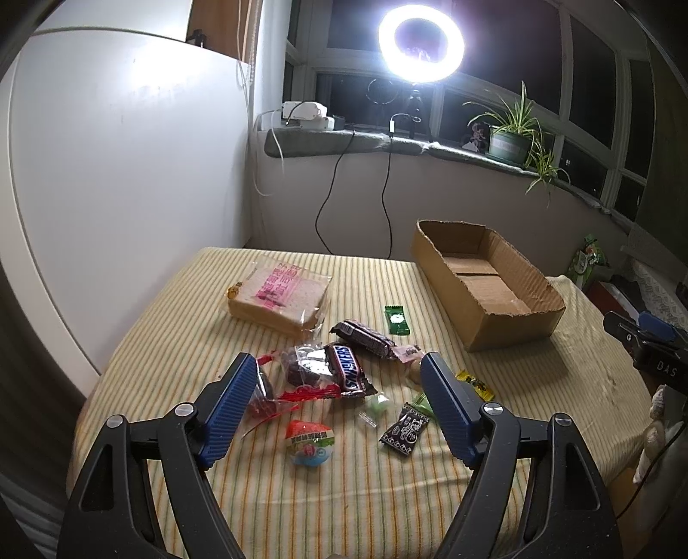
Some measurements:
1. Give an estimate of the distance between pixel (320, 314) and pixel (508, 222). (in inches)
Somewhere around 28.4 inches.
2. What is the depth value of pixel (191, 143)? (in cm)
Its depth is about 37.3 centimeters.
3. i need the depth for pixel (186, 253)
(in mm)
Estimated at 430 millimeters.
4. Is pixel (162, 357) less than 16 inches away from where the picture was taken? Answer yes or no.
yes
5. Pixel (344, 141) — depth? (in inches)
24.0 inches.
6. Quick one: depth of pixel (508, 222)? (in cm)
Estimated at 69.3 centimeters.
